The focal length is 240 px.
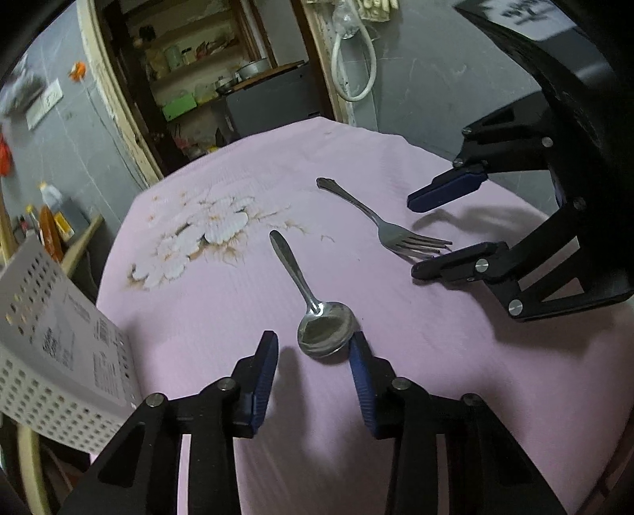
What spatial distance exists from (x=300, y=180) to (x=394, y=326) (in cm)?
20.5

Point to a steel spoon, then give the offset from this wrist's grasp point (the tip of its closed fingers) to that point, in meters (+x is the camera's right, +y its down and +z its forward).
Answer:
(312, 300), offset (0.000, -0.020, 0.021)

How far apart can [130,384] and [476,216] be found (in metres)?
0.303

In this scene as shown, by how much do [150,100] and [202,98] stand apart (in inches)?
18.86

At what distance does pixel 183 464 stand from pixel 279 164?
352 mm

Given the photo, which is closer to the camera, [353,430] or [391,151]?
[353,430]

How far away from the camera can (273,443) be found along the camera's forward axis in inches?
4.04

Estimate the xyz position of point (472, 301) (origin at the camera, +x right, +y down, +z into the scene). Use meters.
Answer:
(0.097, 0.015, 0.125)

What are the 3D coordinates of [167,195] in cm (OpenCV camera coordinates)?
(-25.8, -14.4, 35.7)

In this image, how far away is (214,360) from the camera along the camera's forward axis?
14.3cm

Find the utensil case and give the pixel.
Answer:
[52,349]

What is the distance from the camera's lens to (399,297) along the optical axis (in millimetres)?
142

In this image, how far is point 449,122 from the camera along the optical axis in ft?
1.638

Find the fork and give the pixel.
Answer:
(380, 221)

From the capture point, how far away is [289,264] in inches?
7.09

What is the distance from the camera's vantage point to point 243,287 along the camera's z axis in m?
0.179

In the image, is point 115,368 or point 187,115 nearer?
point 115,368

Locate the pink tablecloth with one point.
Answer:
[237, 300]

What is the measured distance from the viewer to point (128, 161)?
1.746ft

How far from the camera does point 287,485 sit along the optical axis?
0.086m

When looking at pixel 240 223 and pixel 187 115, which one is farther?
pixel 187 115
